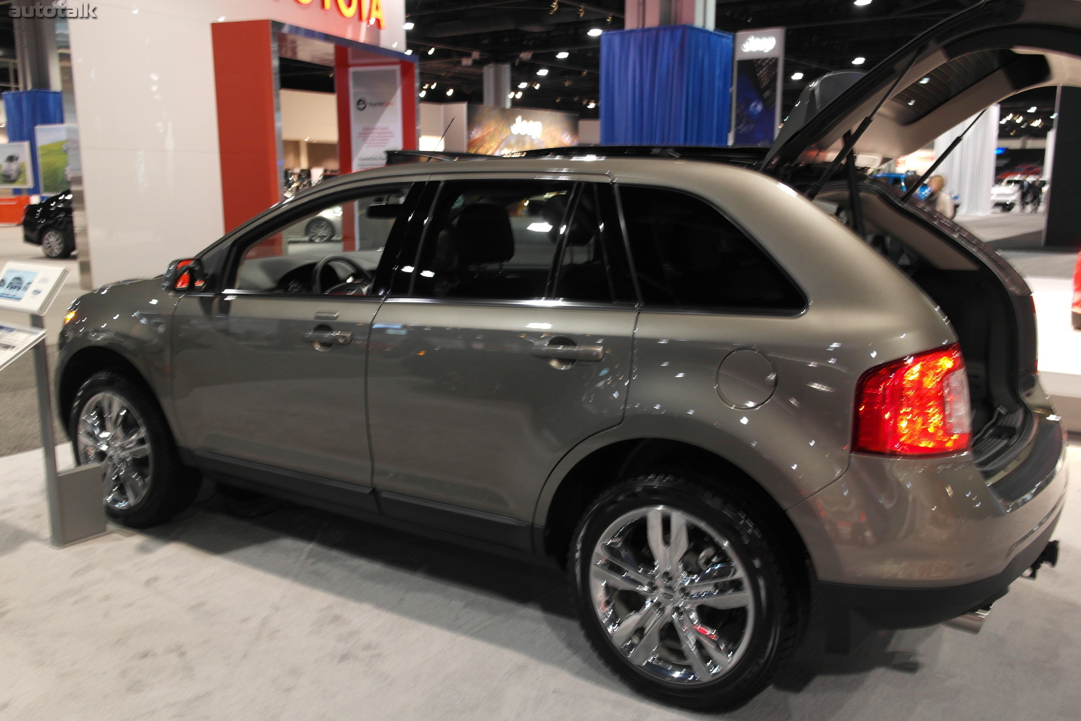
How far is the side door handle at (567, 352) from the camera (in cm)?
274.0
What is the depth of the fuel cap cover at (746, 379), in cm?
244.7
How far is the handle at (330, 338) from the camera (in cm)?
330.0
